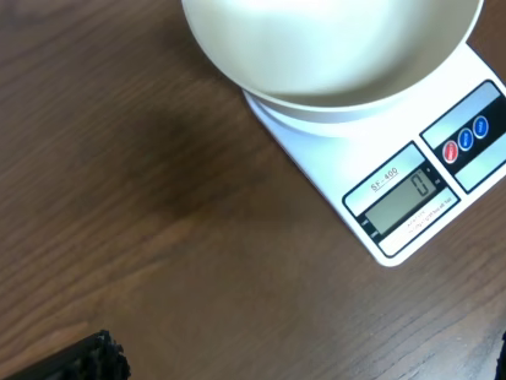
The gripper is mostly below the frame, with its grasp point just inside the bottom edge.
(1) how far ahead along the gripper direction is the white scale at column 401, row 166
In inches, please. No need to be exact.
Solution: 8in
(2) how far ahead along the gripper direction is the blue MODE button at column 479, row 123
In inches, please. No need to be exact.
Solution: 9in
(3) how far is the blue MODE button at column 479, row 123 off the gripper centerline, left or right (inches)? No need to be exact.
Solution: 5in to the right
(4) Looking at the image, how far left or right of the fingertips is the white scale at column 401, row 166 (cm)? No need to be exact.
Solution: 6cm to the right
